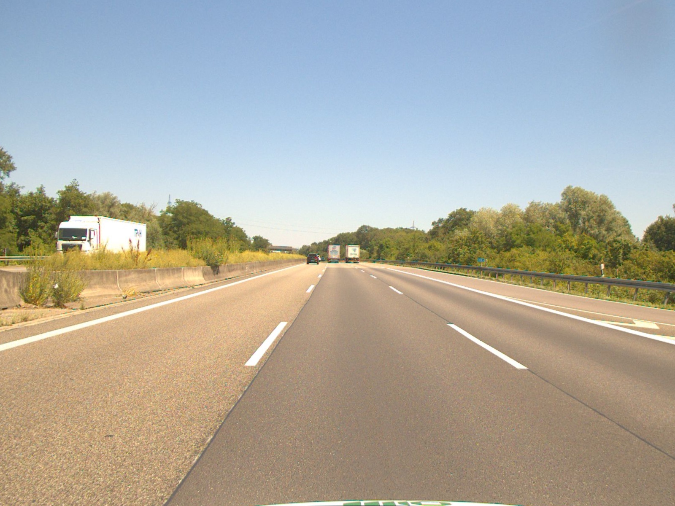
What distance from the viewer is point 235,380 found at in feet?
27.2

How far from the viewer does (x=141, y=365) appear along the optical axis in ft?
30.3

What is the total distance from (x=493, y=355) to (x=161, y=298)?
14.8 m

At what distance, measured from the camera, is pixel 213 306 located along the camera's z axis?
63.4 ft

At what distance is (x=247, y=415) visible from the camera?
6363mm

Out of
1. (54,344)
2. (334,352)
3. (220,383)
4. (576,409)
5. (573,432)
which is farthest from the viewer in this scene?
(54,344)

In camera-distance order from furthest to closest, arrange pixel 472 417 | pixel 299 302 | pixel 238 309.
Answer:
pixel 299 302 > pixel 238 309 > pixel 472 417

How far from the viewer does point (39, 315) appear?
14977 millimetres

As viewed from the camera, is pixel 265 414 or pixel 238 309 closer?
pixel 265 414

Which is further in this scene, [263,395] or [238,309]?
[238,309]

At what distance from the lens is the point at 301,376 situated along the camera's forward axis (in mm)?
8536

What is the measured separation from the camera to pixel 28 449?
5.22 m

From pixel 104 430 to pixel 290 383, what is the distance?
2.71 meters

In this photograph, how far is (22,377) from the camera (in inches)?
326

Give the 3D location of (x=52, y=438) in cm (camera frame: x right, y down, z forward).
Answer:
(-230, 143, 559)

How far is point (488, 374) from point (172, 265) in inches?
863

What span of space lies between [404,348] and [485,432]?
17.1ft

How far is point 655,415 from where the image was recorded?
649 centimetres

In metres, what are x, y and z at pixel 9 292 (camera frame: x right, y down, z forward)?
(-8.01, 0.91, 16.95)

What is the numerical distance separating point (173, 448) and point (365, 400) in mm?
2353

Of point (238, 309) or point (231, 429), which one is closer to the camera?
point (231, 429)

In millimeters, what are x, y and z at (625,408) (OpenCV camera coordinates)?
(2917, 1500, 6806)

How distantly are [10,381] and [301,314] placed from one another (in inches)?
373
